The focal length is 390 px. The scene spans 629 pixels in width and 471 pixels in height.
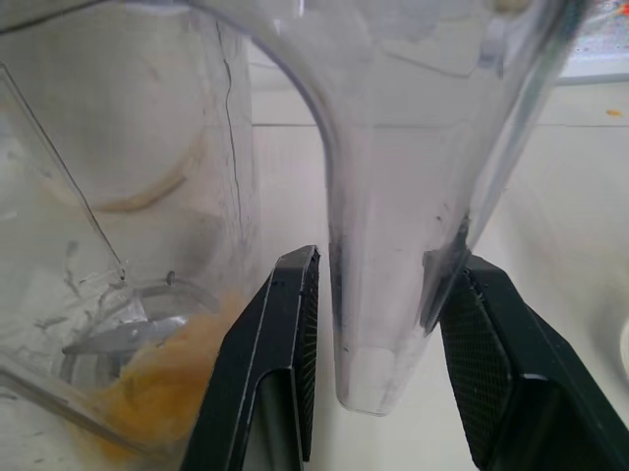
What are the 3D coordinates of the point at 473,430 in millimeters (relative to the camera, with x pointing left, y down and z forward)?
(-30, 36, 71)

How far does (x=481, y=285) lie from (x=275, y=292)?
0.039m

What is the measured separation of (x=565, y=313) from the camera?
19.5cm

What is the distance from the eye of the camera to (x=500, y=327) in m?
0.064

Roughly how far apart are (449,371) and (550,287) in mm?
160

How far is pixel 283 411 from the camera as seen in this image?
0.062 metres

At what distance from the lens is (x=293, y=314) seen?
67 mm

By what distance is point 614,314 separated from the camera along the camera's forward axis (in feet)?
0.639

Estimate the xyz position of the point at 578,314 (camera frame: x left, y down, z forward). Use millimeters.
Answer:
(-135, 40, 194)

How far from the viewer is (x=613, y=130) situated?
31.6 cm

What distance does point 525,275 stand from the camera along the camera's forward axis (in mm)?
212

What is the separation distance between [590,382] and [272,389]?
0.049 metres

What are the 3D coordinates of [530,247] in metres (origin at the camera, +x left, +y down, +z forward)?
(-0.129, 0.008, 0.226)

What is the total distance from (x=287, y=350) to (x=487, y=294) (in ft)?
0.123

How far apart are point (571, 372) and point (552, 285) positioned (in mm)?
174

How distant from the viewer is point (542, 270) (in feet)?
0.705

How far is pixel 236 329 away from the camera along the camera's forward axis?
6.7cm
